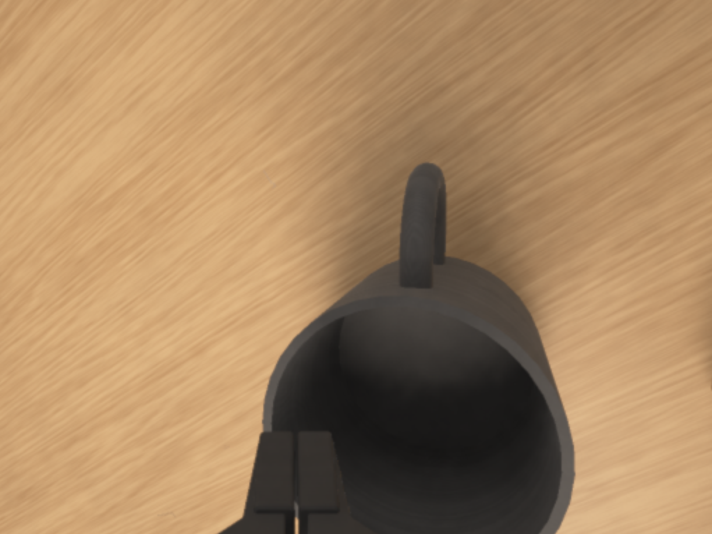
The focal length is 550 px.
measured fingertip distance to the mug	12 centimeters.
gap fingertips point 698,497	18 centimeters.
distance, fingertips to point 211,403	16 centimeters.
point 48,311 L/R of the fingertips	Left.
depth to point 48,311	31 centimeters.
